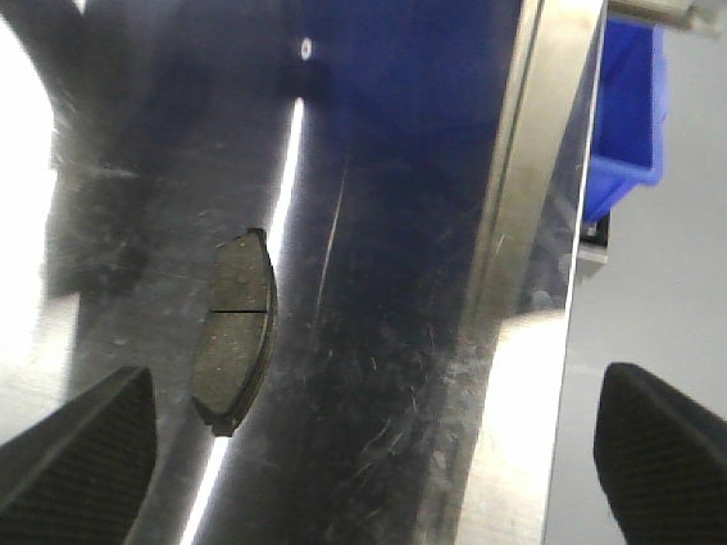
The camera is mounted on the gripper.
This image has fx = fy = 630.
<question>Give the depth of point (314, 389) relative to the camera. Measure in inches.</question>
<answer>The depth is 13 inches.</answer>
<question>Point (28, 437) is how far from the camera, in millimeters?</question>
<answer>The camera is 88 millimeters from point (28, 437).</answer>
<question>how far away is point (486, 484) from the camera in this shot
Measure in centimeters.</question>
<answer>I'd estimate 31 centimeters.</answer>
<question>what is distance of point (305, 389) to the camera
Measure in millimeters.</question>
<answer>Maybe 336 millimeters.</answer>
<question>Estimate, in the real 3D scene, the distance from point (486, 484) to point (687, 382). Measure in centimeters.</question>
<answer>My estimate is 97 centimeters.</answer>
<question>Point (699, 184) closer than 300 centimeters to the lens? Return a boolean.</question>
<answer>True</answer>
